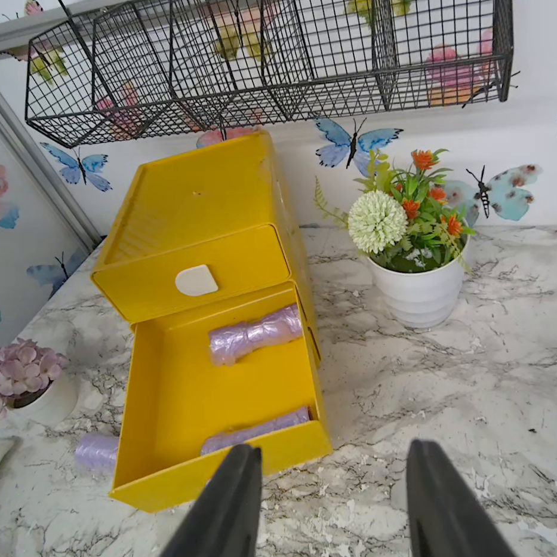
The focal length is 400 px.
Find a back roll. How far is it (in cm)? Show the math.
Pixel: (255, 335)
Opposite edges: (210, 352), (301, 321)
Span in the image = √((301 - 210)² + (352 - 321)²) = 96 px
Real span ≈ 10.4 cm
Depth = focal length · real span / span in the image = 400 · 10.4 / 96 = 43.3 cm
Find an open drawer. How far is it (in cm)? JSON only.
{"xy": [181, 381], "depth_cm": 45.1}
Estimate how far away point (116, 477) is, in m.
0.342
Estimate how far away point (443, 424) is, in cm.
44.0
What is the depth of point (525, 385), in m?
0.450
